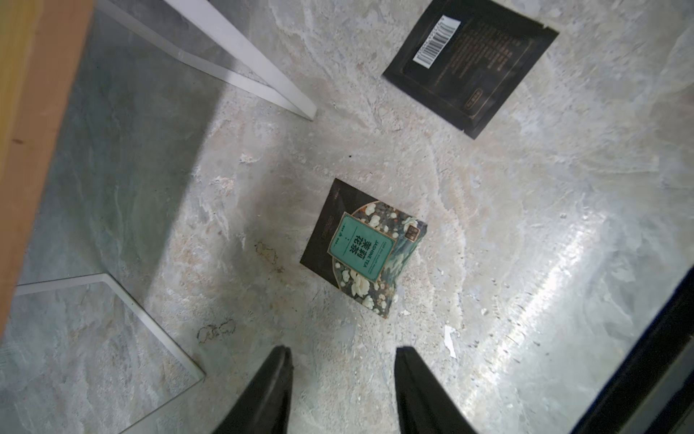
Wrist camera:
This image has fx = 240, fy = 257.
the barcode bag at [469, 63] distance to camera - 18 centimetres
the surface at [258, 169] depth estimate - 25 centimetres
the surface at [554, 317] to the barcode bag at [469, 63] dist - 18 centimetres
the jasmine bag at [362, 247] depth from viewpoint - 20 centimetres
